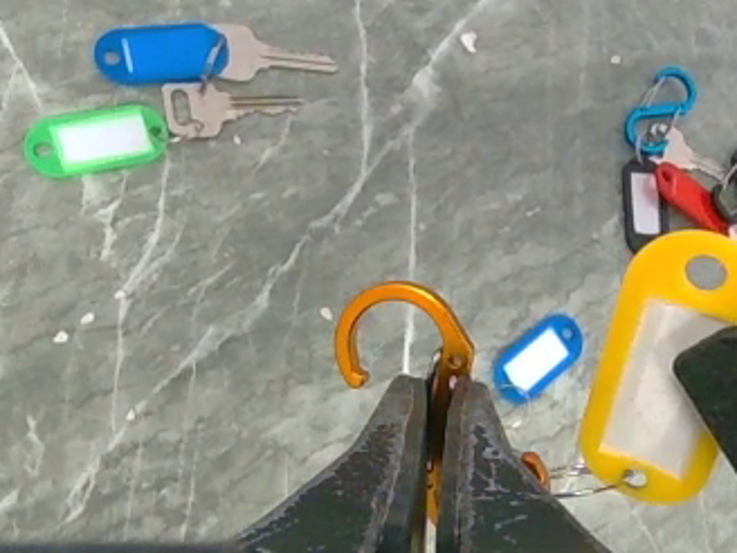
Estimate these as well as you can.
**Can you tell how far the blue-tagged key @ x=167, y=50 is from the camera?**
Around 13.5 in.

**Looking at this photo, is the point at x=129, y=295 farther from the camera than the point at x=571, y=97? Return a boolean.**
False

**Distance of the small blue tag @ x=538, y=358 from camera < 6.2 in? Return a boolean.**
False

**Compute the depth of the point at x=495, y=167 in camera coordinates.**
Around 15.0 in.

